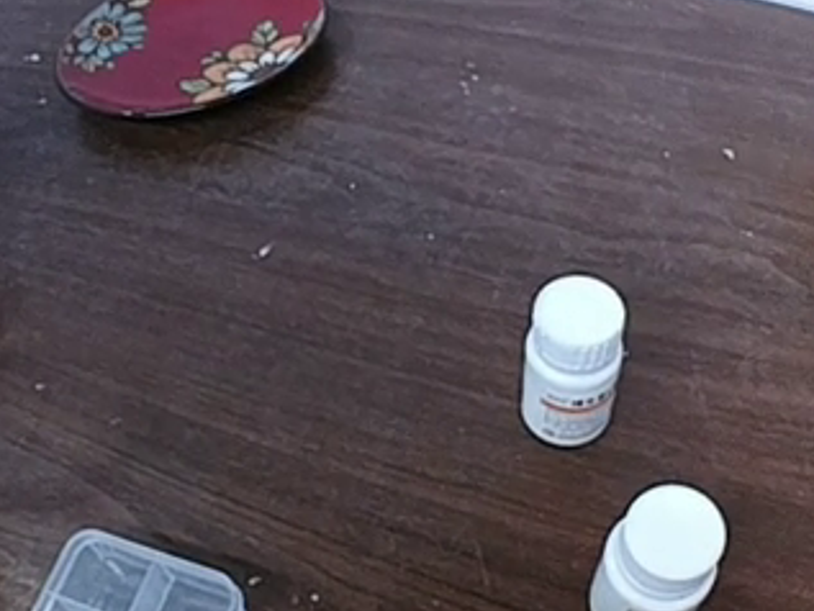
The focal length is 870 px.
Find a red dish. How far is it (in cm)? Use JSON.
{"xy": [201, 34], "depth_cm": 48.0}
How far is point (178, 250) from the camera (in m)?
0.384
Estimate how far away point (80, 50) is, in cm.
47.5
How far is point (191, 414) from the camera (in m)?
0.330
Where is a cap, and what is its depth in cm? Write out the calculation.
Position in the image: (579, 317)
Opposite edges: (579, 275), (579, 370)
Apparent span = 370 - 275 = 95 px
True span ≈ 3.1 cm
Distance = focal length · true span / apparent span = 870 · 3.1 / 95 = 28.4 cm
